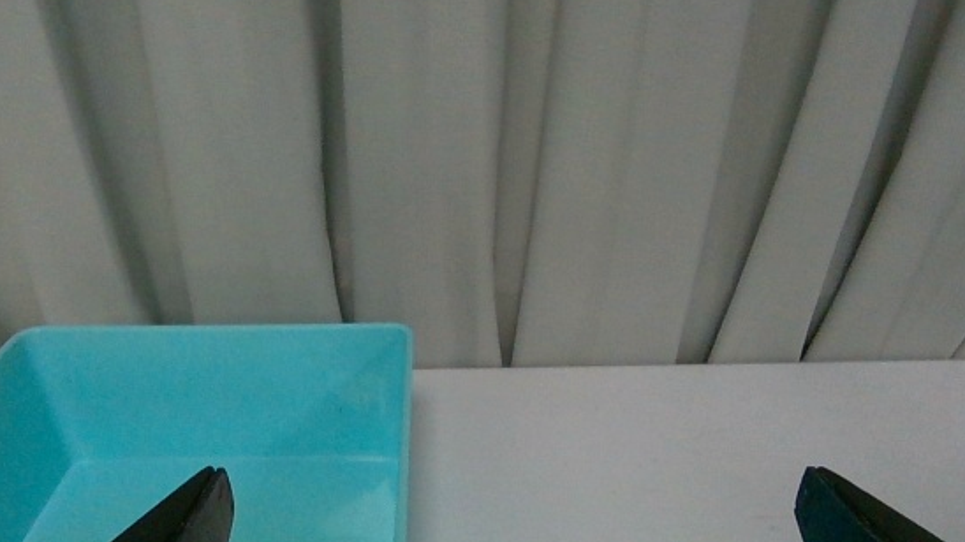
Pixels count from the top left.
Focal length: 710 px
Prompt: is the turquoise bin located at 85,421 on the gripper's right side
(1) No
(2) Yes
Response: (1) No

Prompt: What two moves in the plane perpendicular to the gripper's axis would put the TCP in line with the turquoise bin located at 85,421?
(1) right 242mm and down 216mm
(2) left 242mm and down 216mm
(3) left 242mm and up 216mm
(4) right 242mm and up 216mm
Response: (2) left 242mm and down 216mm

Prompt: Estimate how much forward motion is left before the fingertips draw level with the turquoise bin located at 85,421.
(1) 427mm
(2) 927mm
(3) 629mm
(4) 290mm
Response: (4) 290mm

